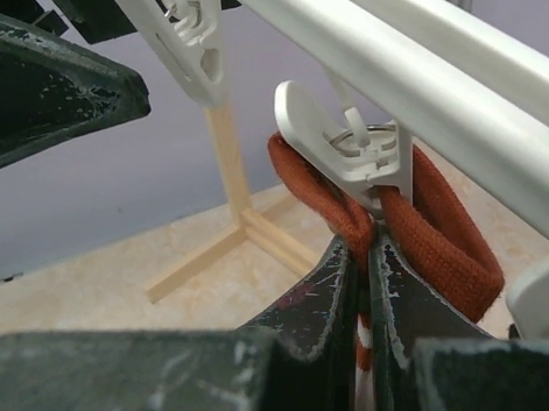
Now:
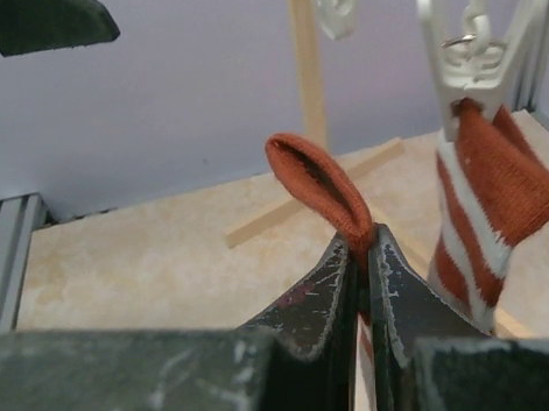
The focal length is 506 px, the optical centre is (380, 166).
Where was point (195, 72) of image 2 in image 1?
hidden
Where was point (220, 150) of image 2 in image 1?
[136, 198]
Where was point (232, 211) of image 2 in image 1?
[152, 263]
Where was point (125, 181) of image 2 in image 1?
[31, 242]
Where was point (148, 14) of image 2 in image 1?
hidden
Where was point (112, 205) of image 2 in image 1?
[18, 269]
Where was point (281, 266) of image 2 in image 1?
[209, 316]
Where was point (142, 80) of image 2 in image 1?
hidden
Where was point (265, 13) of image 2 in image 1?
hidden
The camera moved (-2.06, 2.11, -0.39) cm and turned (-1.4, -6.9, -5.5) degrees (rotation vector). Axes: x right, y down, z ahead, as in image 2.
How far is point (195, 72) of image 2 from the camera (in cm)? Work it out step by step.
In image 1: hidden, so can't triangulate
Depth by eye ≈ 62.7 cm
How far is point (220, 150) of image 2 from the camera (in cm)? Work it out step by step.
In image 1: (136, 198)
Lens distortion: small
Without the rotation = (136, 198) rotated by (1.4, 6.9, 5.5) degrees = (206, 165)
Parallax in y = 165 - 150 = 15 px
Pixels from centre = 165 - 166 = -1 px
Depth = (focal length × move down - pixels from centre × move ahead) / parallax = (506 × 2.11 - (-1) × (-0.39)) / 15 = (1067.66 - 0.39) / 15 = 1067.27 / 15 = 71.2 cm
